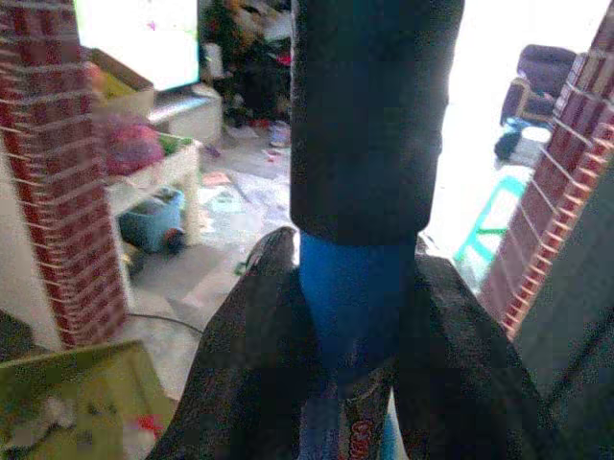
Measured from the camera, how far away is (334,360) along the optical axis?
72mm

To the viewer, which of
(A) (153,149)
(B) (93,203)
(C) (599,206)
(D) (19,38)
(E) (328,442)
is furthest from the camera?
(A) (153,149)

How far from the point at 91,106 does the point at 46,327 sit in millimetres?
554

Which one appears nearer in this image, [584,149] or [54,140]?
[584,149]

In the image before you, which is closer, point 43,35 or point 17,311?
point 43,35

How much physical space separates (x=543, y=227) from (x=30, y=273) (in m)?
1.008

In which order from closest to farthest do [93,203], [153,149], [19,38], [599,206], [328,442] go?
[328,442], [599,206], [19,38], [93,203], [153,149]

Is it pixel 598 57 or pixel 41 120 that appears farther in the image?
pixel 41 120

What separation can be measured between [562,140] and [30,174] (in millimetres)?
883

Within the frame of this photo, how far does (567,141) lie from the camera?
557mm

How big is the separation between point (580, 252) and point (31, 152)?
868mm

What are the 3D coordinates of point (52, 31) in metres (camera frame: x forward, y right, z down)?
(0.677, -0.440, -0.335)

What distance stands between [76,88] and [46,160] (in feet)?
0.497

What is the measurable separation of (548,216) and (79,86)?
852 millimetres

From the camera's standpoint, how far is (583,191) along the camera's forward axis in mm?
484

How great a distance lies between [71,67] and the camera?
732mm

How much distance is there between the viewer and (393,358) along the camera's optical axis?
0.245ft

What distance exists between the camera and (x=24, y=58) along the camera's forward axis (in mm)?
639

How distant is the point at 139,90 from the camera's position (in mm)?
1275

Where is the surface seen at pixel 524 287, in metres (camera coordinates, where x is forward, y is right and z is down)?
(0.584, 0.323, 0.094)

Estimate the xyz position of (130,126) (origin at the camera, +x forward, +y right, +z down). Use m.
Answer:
(1.043, -0.471, -0.262)

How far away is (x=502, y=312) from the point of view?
0.648 m

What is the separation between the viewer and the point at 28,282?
0.889m
